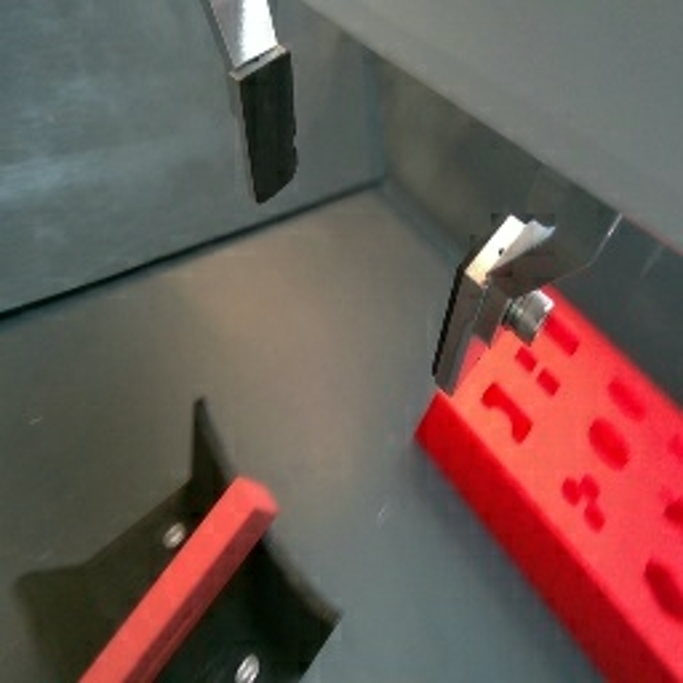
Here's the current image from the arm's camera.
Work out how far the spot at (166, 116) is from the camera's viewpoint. Approx. 39.6 cm
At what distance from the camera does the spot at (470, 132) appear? Approx. 53.1 cm
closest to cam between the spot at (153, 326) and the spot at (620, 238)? The spot at (153, 326)
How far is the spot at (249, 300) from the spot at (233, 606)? Approx. 21.5 cm
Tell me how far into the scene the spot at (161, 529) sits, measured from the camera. Approx. 26.3 cm
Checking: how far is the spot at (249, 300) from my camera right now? Approx. 40.3 cm
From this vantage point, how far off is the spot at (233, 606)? Approx. 25.1 cm
